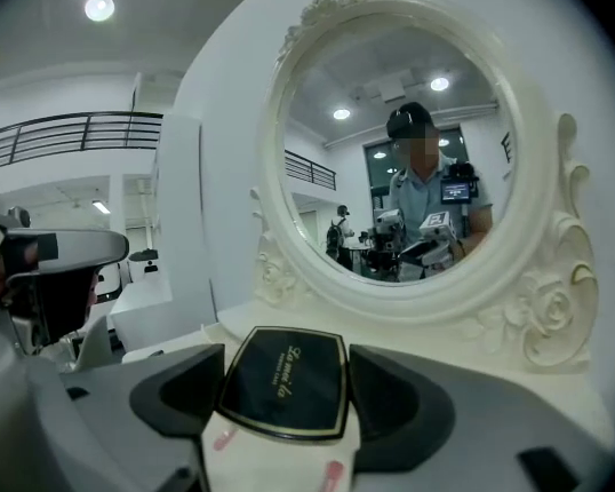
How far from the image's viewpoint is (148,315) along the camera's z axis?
627 millimetres

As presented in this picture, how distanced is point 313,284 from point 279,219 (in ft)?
0.499

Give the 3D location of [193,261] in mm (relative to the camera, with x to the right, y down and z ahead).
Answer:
(-646, 80, 847)

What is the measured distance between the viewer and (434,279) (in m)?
0.199

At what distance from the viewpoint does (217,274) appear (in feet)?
2.672

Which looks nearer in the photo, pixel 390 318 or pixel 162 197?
pixel 390 318

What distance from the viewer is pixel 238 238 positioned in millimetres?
619

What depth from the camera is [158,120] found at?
6.723 ft

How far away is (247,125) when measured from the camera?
19.85 inches

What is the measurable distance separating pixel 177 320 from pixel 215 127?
1059 mm

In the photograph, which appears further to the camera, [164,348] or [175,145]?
[175,145]

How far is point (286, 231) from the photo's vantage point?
34.8 cm

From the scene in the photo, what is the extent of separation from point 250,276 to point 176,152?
0.869 m

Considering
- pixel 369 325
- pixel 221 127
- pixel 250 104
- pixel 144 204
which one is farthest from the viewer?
pixel 144 204

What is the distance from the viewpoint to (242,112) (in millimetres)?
515

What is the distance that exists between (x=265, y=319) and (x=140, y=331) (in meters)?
0.848

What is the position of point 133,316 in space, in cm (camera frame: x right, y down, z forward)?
(-88.0, 34.7, 56.6)

